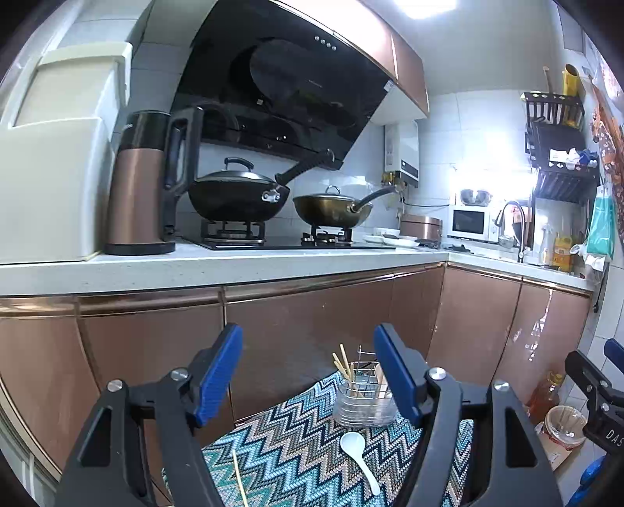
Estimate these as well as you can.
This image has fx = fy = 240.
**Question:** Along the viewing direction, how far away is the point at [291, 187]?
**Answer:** 110.6 cm

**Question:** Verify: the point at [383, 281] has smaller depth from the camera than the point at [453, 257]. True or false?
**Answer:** true

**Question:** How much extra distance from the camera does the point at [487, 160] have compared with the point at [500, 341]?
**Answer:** 41.1 cm

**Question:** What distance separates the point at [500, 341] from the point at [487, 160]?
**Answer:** 128.3 cm

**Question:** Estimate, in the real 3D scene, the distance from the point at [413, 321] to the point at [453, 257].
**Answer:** 45.1 cm

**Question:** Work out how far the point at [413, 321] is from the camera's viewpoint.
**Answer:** 94.0 cm

